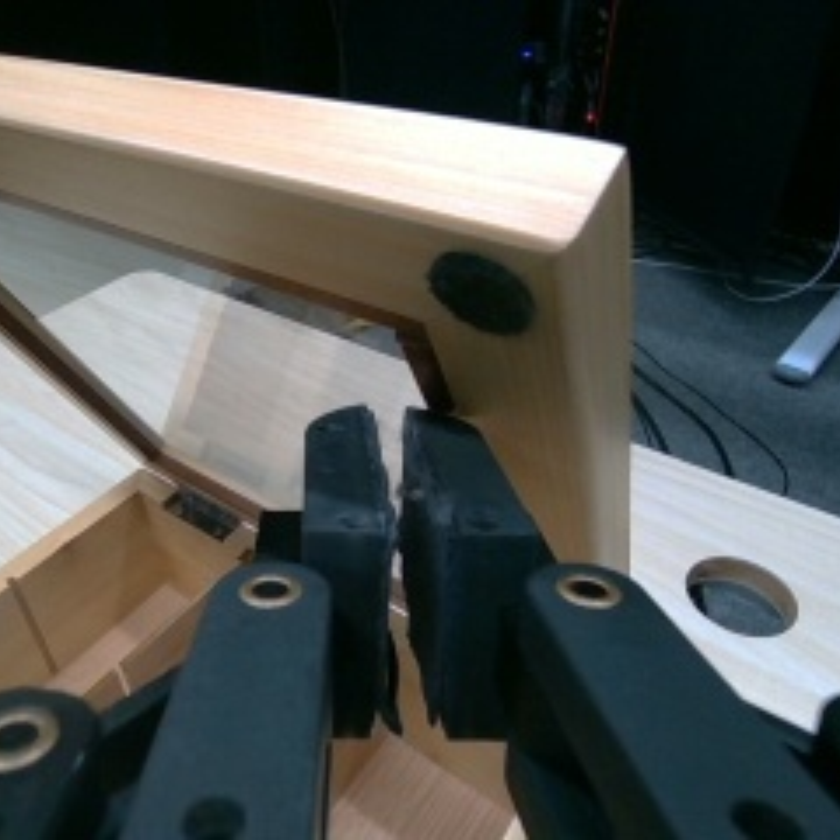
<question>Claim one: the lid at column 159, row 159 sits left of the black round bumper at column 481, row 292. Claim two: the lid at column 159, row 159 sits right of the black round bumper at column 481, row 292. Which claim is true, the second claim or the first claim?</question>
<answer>the first claim</answer>
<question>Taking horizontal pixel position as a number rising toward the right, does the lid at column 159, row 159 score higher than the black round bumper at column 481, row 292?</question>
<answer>no</answer>
